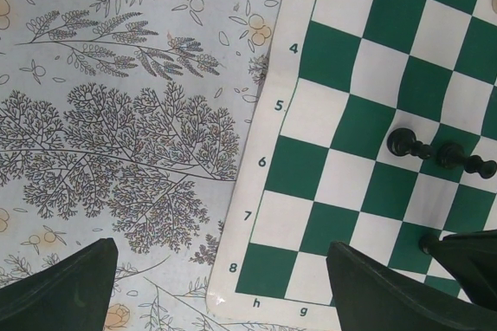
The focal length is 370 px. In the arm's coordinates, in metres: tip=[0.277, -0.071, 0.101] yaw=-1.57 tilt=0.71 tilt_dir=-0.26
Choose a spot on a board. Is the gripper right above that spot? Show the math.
Board: at (379, 119)
Where the gripper would land: (193, 202)
Offset right in the picture ≈ 0.127 m
Offset up in the picture ≈ 0.053 m
Picture right, in the arm's axes = (cos(yaw), sin(yaw)) = (cos(-1.57), sin(-1.57)) = (0.001, -1.000)
Picture up, in the arm's axes = (-sin(yaw), cos(yaw)) = (1.000, 0.001)
Move = offset right * picture right + offset up * picture up = 0.127 * (0.001, -1.000) + 0.053 * (1.000, 0.001) = (0.053, -0.127) m
Target = tip + move = (0.277, -0.071) + (0.053, -0.127) = (0.330, -0.198) m
Distance to move = sqrt(0.053^2 + (-0.127)^2) = 0.138 m
Lined up (within 0.02 m)? 0.138 >= 0.02, so no
